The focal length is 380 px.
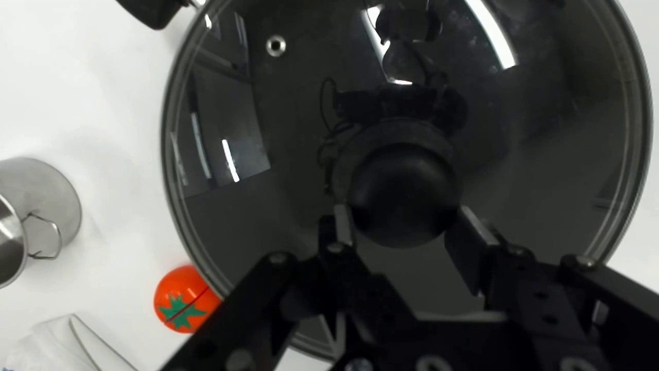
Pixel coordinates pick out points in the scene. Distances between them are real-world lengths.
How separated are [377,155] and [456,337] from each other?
8.4 cm

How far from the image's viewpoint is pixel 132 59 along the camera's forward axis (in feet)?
0.990

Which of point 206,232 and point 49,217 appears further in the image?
point 49,217

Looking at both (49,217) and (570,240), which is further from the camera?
(49,217)

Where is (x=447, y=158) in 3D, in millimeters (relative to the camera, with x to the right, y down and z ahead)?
(50, -11, 162)

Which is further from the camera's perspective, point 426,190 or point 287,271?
point 426,190

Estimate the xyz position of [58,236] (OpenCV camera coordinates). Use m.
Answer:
(-0.219, 0.041, 0.305)

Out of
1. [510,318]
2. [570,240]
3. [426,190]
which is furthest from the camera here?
[570,240]

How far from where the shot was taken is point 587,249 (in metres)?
0.194

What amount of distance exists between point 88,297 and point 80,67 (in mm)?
215

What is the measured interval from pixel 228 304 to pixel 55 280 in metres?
0.361

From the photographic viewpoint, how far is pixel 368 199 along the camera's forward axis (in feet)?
0.516

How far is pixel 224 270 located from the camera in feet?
0.686

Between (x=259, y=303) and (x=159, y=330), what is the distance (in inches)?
12.94

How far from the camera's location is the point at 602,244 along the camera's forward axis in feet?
0.630

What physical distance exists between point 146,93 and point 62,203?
118 millimetres

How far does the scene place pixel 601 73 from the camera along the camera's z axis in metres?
0.188

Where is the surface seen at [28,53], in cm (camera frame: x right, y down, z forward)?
(-24.4, -10.7, 30.6)

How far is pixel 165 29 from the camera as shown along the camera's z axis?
29.4cm

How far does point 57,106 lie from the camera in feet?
1.038

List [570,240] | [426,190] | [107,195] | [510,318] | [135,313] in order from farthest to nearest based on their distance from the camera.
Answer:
1. [135,313]
2. [107,195]
3. [570,240]
4. [426,190]
5. [510,318]

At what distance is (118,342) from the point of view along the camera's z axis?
37.9cm

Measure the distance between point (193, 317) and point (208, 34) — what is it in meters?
0.221
